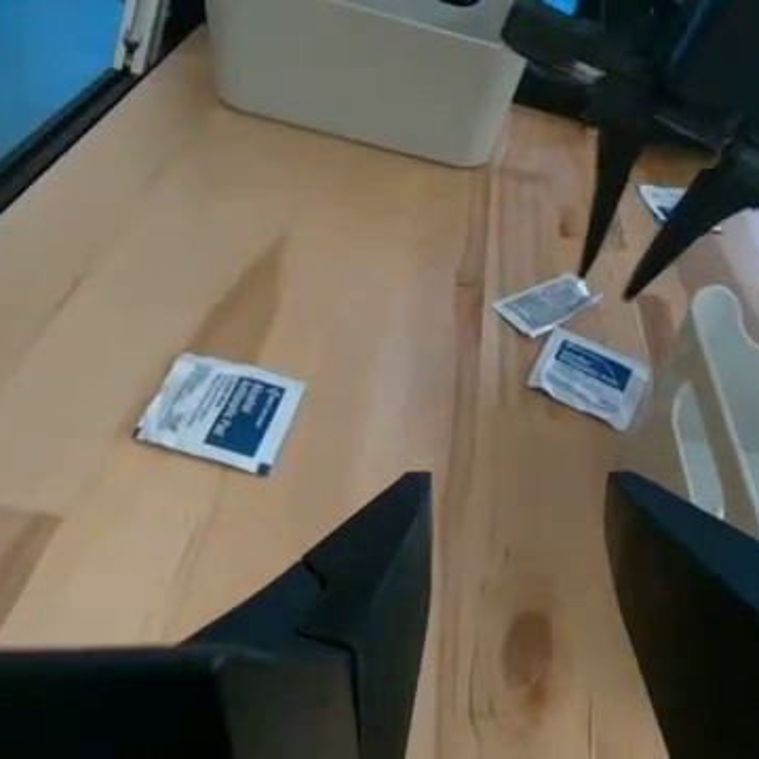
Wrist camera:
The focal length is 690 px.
(1) Hey, how wide's the stray packet at column 220, row 414?
Solution: Approx. 5.2 cm.
(2) I want to know how far the stray packet at column 220, row 414 is from the camera.
Solution: Approx. 26.1 cm.
